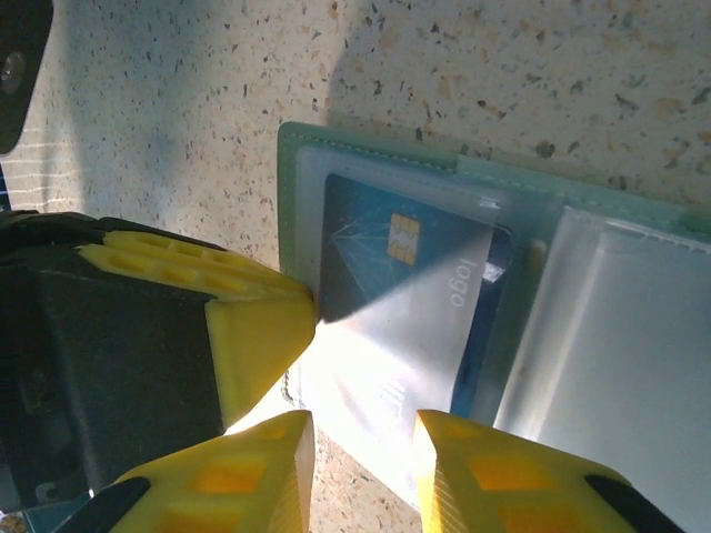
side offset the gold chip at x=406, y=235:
right: 1.0 cm
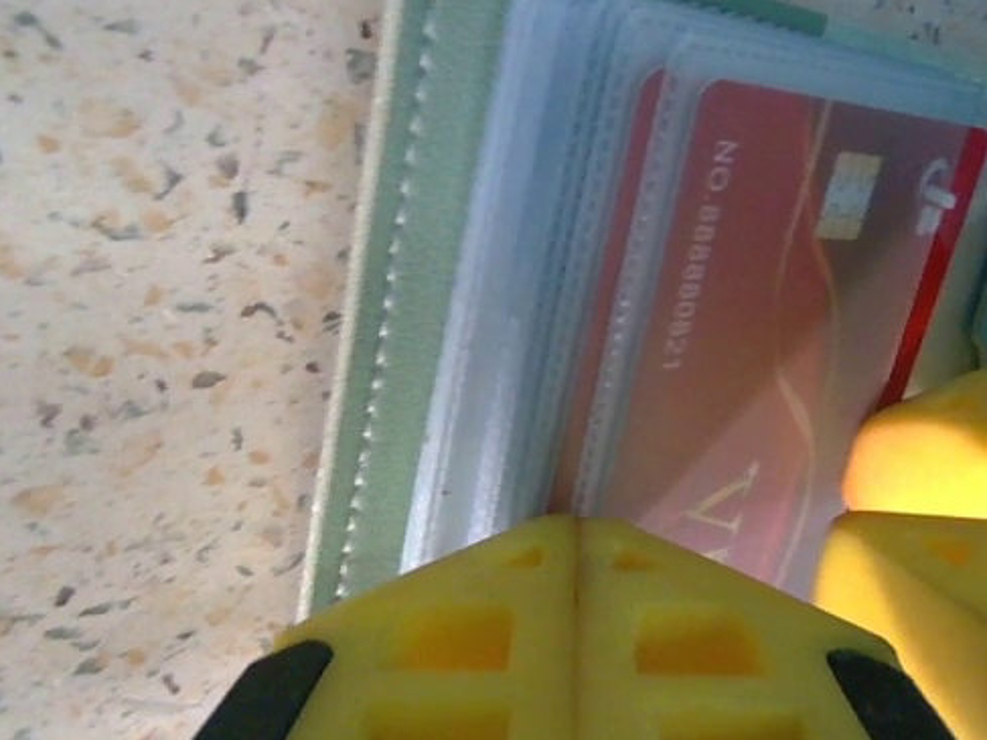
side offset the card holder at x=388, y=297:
left: 2.0 cm
